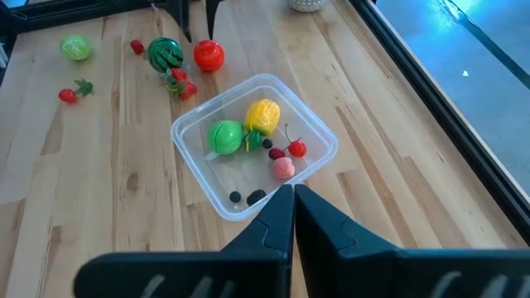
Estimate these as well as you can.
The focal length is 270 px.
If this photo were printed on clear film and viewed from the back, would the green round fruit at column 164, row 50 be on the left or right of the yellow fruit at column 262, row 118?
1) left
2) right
2) right
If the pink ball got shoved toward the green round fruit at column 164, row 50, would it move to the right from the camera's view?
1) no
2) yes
1) no
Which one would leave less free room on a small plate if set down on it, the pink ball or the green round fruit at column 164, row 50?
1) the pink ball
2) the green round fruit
2) the green round fruit
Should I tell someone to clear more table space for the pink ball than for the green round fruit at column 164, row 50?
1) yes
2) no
2) no
